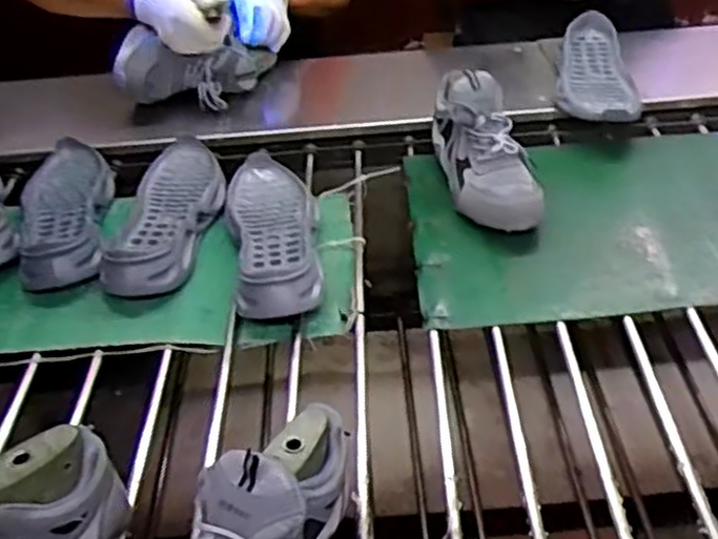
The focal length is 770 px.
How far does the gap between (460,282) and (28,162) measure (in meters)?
0.619

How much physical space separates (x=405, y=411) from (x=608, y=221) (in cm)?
43.0

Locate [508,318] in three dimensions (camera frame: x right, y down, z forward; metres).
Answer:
(0.161, 0.053, 0.822)

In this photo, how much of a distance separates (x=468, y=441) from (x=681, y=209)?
42.0 centimetres

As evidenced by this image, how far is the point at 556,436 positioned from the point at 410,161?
0.440 meters

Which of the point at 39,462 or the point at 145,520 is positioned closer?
the point at 39,462

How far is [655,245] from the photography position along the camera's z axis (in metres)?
0.881

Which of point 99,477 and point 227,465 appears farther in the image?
point 99,477

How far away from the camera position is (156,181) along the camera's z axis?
3.354 feet

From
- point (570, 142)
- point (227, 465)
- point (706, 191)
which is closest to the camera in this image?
point (227, 465)

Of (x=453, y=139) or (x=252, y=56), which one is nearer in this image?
(x=453, y=139)

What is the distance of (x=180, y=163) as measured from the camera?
3.468 feet

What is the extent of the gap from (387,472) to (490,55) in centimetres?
70.4

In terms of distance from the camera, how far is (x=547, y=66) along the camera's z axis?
122.2 cm

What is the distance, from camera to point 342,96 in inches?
53.42

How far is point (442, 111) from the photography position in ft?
3.302

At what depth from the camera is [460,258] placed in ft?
2.947

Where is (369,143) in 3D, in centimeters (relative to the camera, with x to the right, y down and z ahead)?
(1.6, -18.7, 113.8)

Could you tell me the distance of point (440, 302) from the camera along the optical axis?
0.845 m

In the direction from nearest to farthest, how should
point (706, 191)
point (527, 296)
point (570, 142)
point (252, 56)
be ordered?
point (527, 296), point (706, 191), point (570, 142), point (252, 56)

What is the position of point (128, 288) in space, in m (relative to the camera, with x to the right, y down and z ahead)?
(-0.246, 0.020, 0.837)

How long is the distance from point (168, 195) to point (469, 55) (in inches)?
22.66

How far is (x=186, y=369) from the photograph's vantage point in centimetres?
117.3
